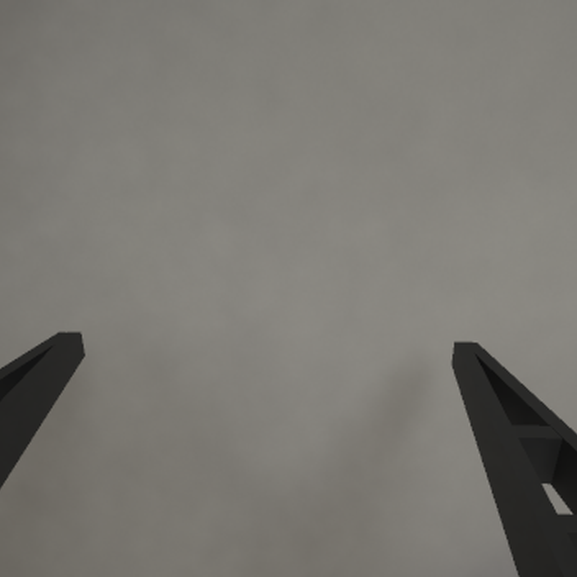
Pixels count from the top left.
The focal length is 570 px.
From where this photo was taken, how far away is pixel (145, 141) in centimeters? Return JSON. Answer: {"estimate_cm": 11.3}
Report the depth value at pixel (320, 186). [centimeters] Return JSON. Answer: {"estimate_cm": 11.5}
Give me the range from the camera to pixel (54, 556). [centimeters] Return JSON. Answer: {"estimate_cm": 16.0}
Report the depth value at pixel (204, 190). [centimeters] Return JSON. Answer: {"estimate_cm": 11.6}
